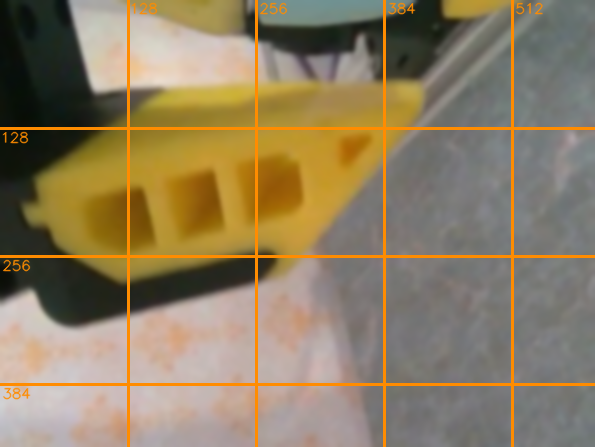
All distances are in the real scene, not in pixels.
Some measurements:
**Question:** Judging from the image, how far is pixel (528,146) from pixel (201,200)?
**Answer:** 0.349 m

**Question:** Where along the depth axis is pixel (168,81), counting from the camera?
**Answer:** 0.778 m

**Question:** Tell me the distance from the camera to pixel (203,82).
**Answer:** 0.791 m

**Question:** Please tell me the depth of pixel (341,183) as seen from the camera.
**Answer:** 0.121 m

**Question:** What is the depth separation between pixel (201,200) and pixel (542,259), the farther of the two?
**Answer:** 0.302 m

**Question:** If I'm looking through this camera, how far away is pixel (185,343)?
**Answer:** 0.685 m

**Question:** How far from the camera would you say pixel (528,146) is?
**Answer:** 0.435 m

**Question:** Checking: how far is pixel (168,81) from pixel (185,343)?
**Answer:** 0.276 m

